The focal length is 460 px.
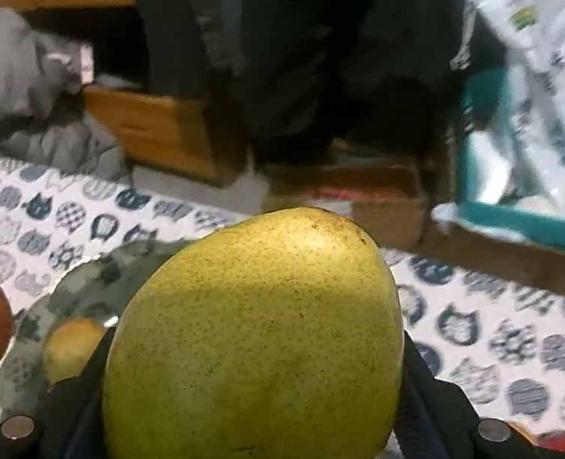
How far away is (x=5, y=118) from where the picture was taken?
755 mm

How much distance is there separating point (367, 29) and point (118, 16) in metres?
0.66

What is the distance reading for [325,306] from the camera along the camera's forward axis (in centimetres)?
7.7

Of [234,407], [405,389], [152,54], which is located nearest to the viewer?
[234,407]

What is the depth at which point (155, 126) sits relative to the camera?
918 millimetres

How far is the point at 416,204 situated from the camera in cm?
72.6

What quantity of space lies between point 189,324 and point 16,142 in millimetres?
910

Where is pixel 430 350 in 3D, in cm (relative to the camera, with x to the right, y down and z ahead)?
(11.8, 9.6, 34.4)

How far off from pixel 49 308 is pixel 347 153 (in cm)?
63.4

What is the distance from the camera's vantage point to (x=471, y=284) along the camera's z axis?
36.6 cm

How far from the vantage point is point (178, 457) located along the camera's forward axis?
68 millimetres

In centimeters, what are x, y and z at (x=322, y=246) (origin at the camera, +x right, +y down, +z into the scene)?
(0.7, 0.3, 8.4)

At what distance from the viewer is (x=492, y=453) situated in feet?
0.22

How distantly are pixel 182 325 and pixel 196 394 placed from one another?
1.2 centimetres

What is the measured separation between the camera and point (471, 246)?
518 millimetres

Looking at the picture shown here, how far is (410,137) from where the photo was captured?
0.82m

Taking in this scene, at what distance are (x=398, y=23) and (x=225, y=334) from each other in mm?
581

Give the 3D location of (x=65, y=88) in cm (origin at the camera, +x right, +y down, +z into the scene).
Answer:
(-46.5, -30.4, 88.3)

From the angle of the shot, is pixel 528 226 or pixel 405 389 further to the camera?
pixel 528 226

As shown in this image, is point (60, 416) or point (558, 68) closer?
point (60, 416)

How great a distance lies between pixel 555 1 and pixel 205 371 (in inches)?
23.63

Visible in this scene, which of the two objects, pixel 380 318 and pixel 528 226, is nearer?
pixel 380 318

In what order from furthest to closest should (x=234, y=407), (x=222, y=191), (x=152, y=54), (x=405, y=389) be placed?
(x=222, y=191)
(x=152, y=54)
(x=405, y=389)
(x=234, y=407)
